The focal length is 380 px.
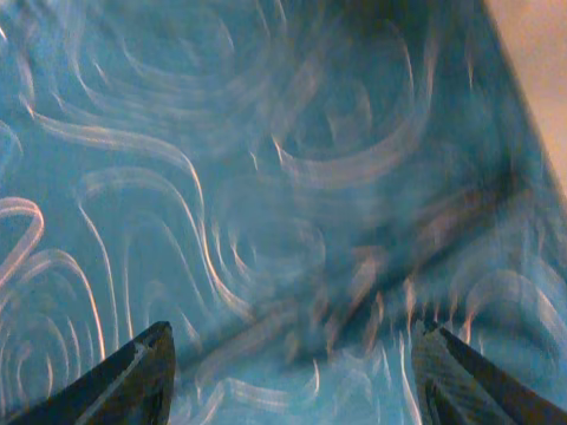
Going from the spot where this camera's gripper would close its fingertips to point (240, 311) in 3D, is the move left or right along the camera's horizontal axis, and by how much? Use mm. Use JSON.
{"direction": "left", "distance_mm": 29}

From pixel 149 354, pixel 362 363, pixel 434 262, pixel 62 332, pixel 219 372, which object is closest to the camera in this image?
pixel 149 354

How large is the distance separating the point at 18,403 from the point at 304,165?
0.29 m

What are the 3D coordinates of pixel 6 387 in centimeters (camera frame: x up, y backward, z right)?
(-13.7, -30.2, -21.7)

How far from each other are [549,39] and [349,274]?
0.16m

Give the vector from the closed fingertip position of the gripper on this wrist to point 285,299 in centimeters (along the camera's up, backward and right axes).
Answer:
(-1.9, -14.3, 0.0)

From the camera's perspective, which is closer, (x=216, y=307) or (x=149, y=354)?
(x=149, y=354)

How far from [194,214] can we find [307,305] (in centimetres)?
9.0

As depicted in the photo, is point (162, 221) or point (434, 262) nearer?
point (434, 262)

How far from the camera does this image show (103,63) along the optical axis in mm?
235

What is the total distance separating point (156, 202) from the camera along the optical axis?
24.4 centimetres

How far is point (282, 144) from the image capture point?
22.0cm

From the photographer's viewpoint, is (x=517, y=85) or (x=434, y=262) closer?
(x=517, y=85)

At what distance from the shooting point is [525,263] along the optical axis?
0.20 meters

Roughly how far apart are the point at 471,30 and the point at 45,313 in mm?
328

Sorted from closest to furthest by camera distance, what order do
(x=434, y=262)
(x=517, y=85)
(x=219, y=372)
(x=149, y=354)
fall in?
(x=149, y=354) < (x=517, y=85) < (x=434, y=262) < (x=219, y=372)

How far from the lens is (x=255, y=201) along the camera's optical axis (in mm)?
230

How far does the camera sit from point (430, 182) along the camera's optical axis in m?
0.21

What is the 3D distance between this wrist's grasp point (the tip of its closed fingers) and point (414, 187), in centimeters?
14.3

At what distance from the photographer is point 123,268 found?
259mm

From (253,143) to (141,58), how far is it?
0.280 feet

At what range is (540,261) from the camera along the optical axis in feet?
0.67

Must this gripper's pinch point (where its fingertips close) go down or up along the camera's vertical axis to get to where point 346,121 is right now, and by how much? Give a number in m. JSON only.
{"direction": "up", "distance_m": 0.085}

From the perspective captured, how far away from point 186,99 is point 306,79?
73mm

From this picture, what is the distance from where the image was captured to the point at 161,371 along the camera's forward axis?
0.283ft

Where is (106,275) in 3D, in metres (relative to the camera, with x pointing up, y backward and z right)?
(-0.043, -0.263, -0.120)

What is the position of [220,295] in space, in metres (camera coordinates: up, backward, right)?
(-0.053, -0.247, -0.040)
